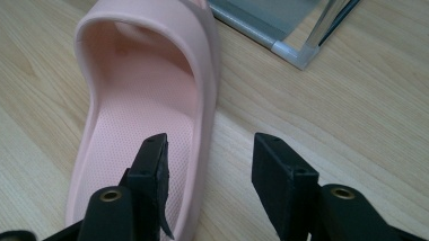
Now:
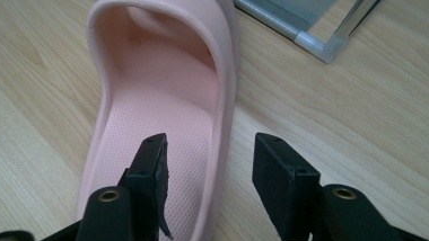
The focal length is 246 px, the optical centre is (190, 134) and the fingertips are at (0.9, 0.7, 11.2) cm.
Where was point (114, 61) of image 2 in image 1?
[102, 71]
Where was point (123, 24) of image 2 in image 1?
[110, 36]
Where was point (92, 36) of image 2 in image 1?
[79, 48]
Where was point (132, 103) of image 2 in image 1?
[118, 109]
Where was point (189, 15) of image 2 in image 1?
[167, 28]
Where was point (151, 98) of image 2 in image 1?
[136, 104]
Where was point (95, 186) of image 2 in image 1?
[84, 188]
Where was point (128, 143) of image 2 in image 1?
[114, 146]
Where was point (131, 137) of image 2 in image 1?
[117, 141]
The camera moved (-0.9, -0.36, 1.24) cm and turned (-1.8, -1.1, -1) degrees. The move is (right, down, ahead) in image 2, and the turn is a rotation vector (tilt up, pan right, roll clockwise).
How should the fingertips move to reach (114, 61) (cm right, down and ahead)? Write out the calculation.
In image 1: (102, 71)
Lens distortion: small
Without the rotation = (102, 71) rotated by (1.8, 1.1, 1) degrees = (108, 62)
Disparity in x = 108 - 114 = -6 px, too small to triangulate
Depth by eye ≈ 16.8 cm
Right of the camera = (x - centre x) × depth / focal length = (114 - 190) × 16.8 / 246 = -5.2 cm
Down from the camera = (y - centre y) × depth / focal length = (61 - 134) × 16.8 / 246 = -5.0 cm
From the fingertips = (right, down, depth) - fingertips = (-5.2, -5.0, 16.8) - (0.9, 0.7, 11.2) = (-6.1, -5.7, 5.6) cm
Between the fingers? no
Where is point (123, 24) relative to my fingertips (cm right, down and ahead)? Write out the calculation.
In image 1: (110, 36)
Lens distortion: small
Without the rotation = (110, 36) rotated by (1.8, 1.1, 1) degrees = (116, 26)
Disparity in x = 116 - 123 = -7 px, too small to triangulate
Depth by eye ≈ 18.6 cm
Right of the camera ≈ -5.1 cm
Down from the camera ≈ -8.5 cm
From the fingertips = (right, down, depth) - fingertips = (-5.1, -8.5, 18.6) - (0.9, 0.7, 11.2) = (-6.0, -9.2, 7.4) cm
Between the fingers? no
